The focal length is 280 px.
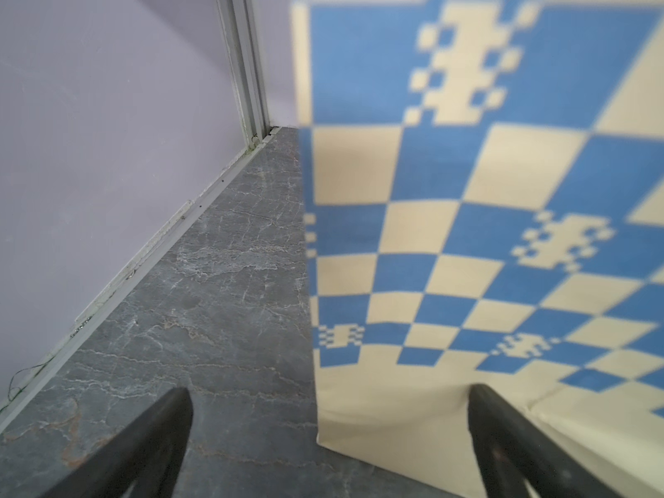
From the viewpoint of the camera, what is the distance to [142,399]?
0.178 meters

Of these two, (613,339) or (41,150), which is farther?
(41,150)

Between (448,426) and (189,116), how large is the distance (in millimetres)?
395

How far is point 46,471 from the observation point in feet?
0.504

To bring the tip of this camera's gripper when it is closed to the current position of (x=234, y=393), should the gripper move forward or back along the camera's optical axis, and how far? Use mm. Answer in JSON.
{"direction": "forward", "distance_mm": 86}

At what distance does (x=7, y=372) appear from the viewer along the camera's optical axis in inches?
8.60

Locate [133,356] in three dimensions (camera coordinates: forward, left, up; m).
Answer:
(0.197, 0.143, -0.072)

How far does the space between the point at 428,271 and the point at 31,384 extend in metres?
0.334

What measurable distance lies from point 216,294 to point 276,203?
12.1cm

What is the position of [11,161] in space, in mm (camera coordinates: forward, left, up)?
(201, 240, 61)

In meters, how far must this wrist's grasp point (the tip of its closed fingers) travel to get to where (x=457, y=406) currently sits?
0.049

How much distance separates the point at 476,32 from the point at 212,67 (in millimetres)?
427

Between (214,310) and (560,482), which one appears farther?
(214,310)

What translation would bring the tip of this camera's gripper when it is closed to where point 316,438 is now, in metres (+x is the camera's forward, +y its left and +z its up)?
(0.069, 0.006, -0.053)

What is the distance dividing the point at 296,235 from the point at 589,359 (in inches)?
9.09

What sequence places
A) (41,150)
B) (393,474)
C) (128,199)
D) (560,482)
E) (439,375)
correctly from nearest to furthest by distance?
(560,482) < (439,375) < (393,474) < (41,150) < (128,199)

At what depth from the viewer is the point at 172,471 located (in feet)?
0.291

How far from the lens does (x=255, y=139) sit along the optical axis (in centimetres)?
46.4

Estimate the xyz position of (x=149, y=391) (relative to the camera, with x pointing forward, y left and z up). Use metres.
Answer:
(0.181, 0.120, -0.088)

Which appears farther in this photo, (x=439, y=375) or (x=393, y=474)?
(x=393, y=474)

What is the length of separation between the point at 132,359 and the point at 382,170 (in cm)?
22.9

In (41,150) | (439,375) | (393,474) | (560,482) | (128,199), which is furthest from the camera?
(128,199)

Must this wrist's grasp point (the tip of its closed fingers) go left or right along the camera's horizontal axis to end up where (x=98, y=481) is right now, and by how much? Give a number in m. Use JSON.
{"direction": "left", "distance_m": 0.048}

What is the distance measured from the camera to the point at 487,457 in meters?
0.080

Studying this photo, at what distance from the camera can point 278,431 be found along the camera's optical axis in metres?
0.166

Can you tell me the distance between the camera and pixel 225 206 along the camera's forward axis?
0.310 metres

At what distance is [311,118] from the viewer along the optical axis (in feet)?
0.138
